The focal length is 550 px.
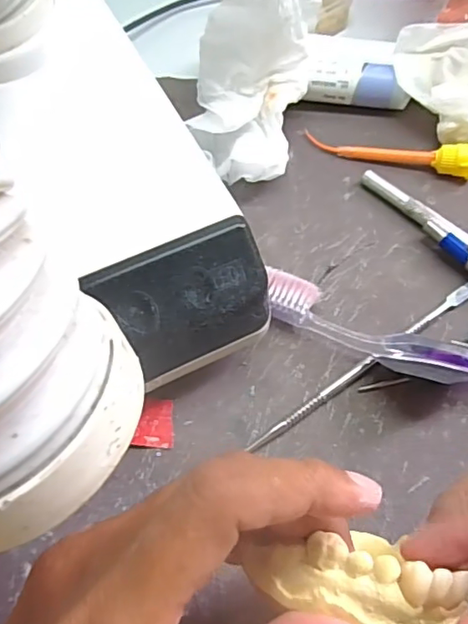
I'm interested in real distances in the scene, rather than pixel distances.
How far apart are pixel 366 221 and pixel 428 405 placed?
0.330ft

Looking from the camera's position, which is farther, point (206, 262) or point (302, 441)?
point (302, 441)

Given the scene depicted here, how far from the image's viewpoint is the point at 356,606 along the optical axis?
135 mm

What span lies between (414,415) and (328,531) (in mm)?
98

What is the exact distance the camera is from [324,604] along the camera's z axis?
13.5cm

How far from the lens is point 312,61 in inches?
12.15

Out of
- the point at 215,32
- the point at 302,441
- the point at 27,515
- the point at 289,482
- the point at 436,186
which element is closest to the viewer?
the point at 27,515

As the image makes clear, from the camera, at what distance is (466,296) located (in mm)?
256

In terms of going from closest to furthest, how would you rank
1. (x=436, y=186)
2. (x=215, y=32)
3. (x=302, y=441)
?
(x=302, y=441) < (x=215, y=32) < (x=436, y=186)

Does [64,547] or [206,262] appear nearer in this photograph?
[64,547]

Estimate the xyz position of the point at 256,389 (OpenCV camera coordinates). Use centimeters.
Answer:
(1.0, 3.4, 23.8)

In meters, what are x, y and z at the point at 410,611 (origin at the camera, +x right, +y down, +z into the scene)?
(0.045, 0.076, 0.133)

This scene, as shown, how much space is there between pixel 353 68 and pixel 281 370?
17.6 centimetres

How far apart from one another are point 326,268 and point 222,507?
0.562 feet

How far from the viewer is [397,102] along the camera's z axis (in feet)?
1.023

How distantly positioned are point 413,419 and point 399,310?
54 millimetres

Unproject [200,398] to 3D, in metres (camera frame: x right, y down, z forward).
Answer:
(-0.014, 0.038, 0.237)

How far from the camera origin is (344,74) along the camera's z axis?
1.006ft

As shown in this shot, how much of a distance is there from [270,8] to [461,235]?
135 millimetres

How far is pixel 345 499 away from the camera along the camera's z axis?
12.8 cm

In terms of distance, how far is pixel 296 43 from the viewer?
280 millimetres

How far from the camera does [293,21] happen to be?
10.61 inches

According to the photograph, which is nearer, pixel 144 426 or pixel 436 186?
pixel 144 426
